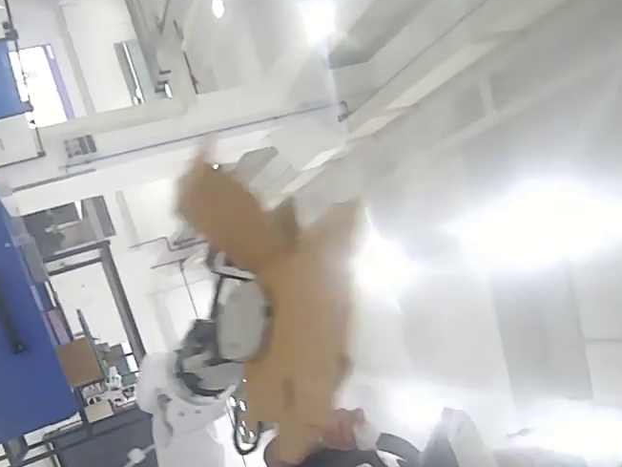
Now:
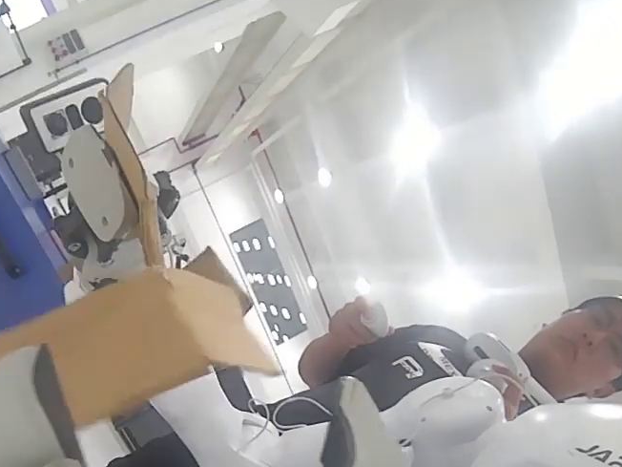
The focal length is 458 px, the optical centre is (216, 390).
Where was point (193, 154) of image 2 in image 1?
[181, 253]
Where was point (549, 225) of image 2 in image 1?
[500, 355]
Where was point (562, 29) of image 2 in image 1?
[516, 189]
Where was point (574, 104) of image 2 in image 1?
[524, 253]
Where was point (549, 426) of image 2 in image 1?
out of view
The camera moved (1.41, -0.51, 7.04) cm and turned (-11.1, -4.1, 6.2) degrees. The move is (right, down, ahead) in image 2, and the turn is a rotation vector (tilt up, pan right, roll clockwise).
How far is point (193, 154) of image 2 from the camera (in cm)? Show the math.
In image 1: (181, 253)
Lens distortion: small
Without the rotation = (181, 253) rotated by (11.1, 4.1, -6.2) degrees = (192, 153)
Disparity in x = 192 - 193 = -1 px, too small to triangulate
Estimated depth ≈ 754.4 cm
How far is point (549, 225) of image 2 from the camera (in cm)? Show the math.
In image 1: (500, 355)
Lens distortion: too large to triangulate
Estimated depth ≈ 461.2 cm
